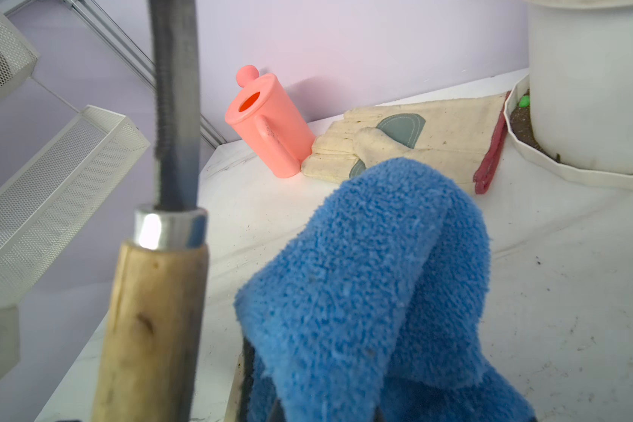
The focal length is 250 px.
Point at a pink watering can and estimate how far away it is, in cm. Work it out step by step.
Position in the image: (264, 118)
Endpoints: (246, 142), (291, 100)
Span in pixels = √((291 - 246)² + (142 - 100)²) = 62 px
True span ≈ 8.6 cm
Depth = focal length × true span / span in pixels = 250 × 8.6 / 62 = 34.7 cm
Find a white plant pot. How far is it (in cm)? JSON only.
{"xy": [610, 42], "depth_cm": 13.0}
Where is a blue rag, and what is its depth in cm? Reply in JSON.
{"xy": [360, 311], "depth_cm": 6.4}
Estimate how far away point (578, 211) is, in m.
0.193
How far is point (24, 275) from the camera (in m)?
0.360
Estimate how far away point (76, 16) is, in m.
0.485
